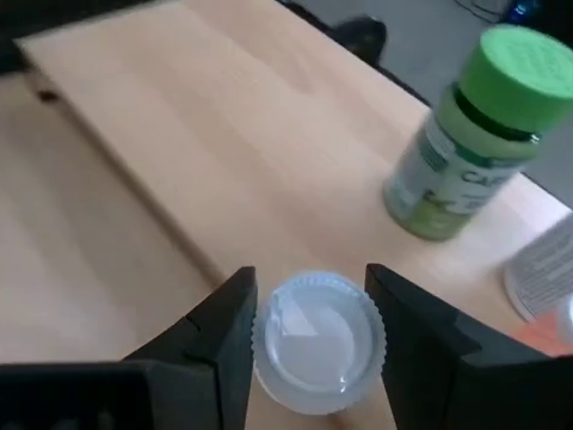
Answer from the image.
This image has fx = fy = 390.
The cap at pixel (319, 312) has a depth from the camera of 8.7 centimetres.
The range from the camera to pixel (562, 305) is 13.1 centimetres.
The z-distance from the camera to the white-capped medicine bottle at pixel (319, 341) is 8.5 centimetres.
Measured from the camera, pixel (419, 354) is 7.1 centimetres away.
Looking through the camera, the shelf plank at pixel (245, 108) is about 24.1 centimetres away.
